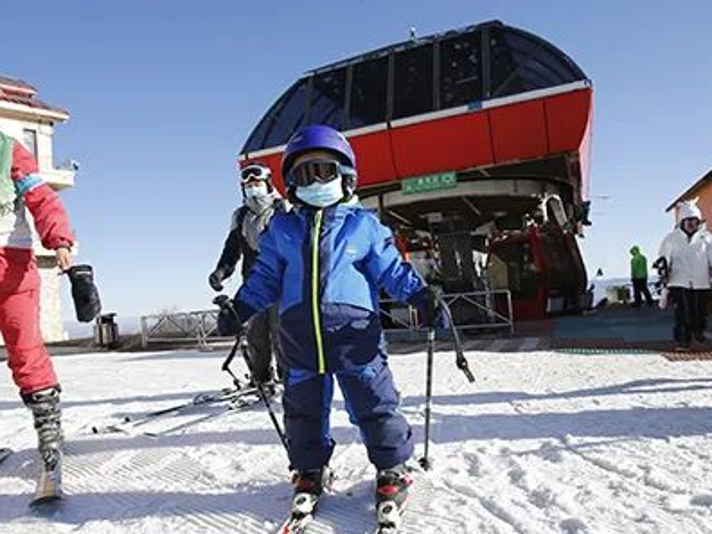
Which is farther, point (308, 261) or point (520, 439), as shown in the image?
point (520, 439)

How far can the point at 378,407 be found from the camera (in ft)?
6.89

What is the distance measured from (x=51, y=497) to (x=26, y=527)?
0.24 metres

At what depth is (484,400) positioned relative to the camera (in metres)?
3.94

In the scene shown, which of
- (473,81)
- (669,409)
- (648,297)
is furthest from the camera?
(648,297)

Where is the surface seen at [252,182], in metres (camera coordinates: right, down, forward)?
(-0.86, -0.69, 4.59)

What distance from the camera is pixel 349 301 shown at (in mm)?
2136

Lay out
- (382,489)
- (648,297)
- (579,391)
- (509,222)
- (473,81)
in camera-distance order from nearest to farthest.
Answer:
(382,489) → (579,391) → (473,81) → (509,222) → (648,297)

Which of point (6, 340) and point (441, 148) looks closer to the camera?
point (6, 340)

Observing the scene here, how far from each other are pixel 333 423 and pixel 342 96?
7.46 metres

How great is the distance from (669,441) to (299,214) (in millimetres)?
2095

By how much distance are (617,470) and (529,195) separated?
839 cm

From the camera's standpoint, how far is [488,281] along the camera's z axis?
39.8 feet

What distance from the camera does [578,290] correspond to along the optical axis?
594 inches

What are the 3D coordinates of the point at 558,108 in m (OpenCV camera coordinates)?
(2.85, -2.23, 8.22)

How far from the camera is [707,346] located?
6.22m

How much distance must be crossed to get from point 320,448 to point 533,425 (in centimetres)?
154

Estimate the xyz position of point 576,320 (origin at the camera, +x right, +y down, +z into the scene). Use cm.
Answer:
(445, 111, 1155)

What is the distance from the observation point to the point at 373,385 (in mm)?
2099

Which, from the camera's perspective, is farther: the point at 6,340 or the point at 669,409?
the point at 669,409

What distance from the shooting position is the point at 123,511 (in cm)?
215

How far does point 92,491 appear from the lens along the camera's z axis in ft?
7.93

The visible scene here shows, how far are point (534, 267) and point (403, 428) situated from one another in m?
11.0
